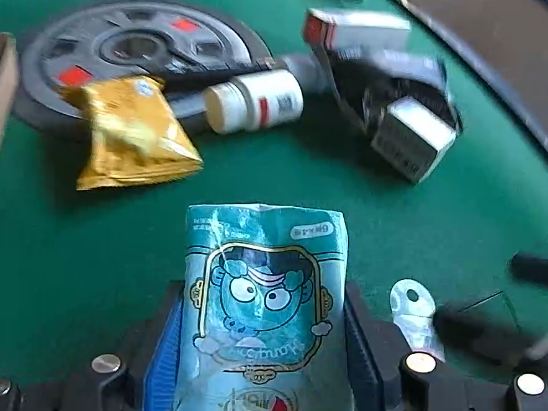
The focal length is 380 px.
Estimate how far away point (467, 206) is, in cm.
25.2
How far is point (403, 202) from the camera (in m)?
0.239
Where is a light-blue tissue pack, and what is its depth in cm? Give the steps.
Location: (265, 257)
Endpoints: (179, 323), (344, 323)
Apparent size = 344 - 179 = 165 px
Real size ≈ 4.3 cm
Distance from the camera = focal length * real size / apparent size = 380 * 4.3 / 165 = 9.9 cm
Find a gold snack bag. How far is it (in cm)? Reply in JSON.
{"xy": [131, 136], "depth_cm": 19.0}
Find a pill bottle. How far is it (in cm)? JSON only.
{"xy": [256, 99], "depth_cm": 22.6}
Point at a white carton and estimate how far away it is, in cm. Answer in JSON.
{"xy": [414, 139], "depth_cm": 23.8}
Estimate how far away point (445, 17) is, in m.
1.189
